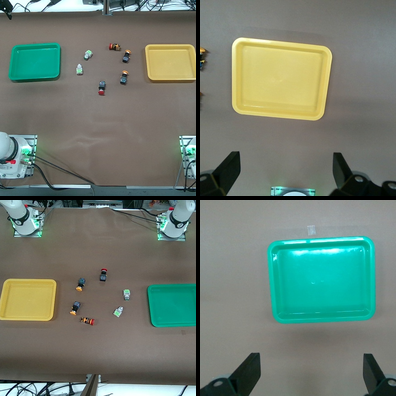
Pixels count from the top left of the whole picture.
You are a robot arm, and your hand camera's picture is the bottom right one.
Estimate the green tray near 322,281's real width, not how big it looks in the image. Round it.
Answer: Best guess: 33 centimeters.
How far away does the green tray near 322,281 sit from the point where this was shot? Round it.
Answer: 58 centimeters or so.
